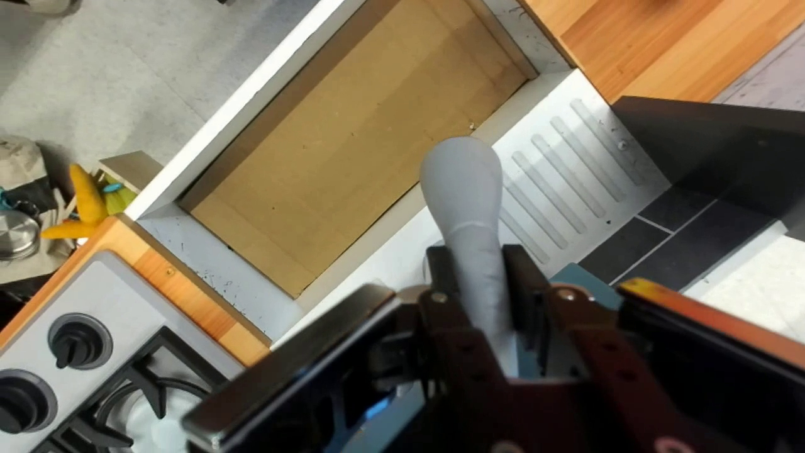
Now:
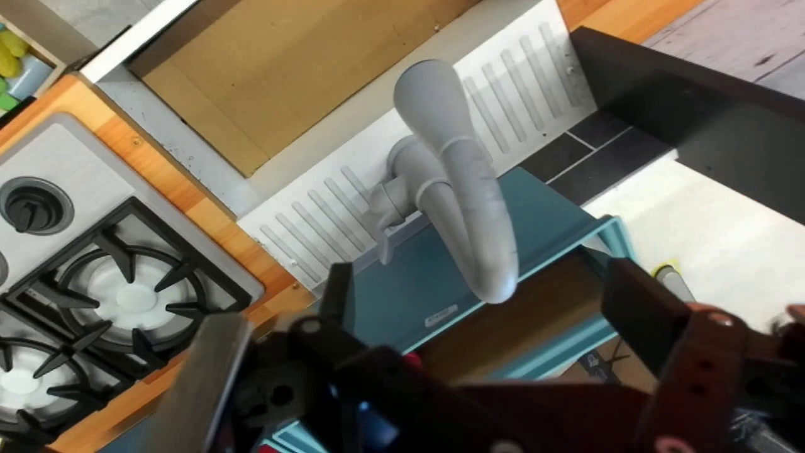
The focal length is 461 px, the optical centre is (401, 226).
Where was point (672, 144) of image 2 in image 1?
[775, 215]
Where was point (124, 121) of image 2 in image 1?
[158, 253]
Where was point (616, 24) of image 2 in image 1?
[667, 87]
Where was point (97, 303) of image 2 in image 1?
[131, 441]
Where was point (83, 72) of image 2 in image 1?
[126, 211]
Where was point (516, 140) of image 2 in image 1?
[573, 232]
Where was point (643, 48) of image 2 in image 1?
[695, 104]
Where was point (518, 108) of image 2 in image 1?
[567, 195]
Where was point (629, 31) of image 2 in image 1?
[689, 92]
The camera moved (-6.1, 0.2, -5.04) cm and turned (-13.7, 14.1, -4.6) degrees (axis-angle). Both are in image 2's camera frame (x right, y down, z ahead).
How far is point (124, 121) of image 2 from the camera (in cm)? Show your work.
In image 1: (158, 253)
Lens distortion: small
Without the rotation = (158, 253) rotated by (13.7, -14.1, 4.6) degrees = (-18, 106)
Shift in x = -18 − 124 = -142 px
Pixels from centre = -18 − 401 = -419 px
Depth = (focal length × move right − pixels from centre × move ahead) / shift = (461 × (-6.1) − (-419) × (-5.04)) / (-142) = (-2812.1 − 2111.76) / (-142) = -4923.86 / (-142) = 34.7 cm
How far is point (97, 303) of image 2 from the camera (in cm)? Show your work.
In image 1: (131, 441)
Lens distortion: small
Without the rotation = (131, 441) rotated by (13.7, -14.1, 4.6) degrees = (-34, 318)
Shift in x = -34 − 97 = -131 px
Pixels from centre = -34 − 401 = -435 px
Depth = (focal length × move right − pixels from centre × move ahead) / shift = (461 × (-6.1) − (-435) × (-5.04)) / (-131) = (-2812.1 − 2192.4) / (-131) = -5004.5 / (-131) = 38.2 cm
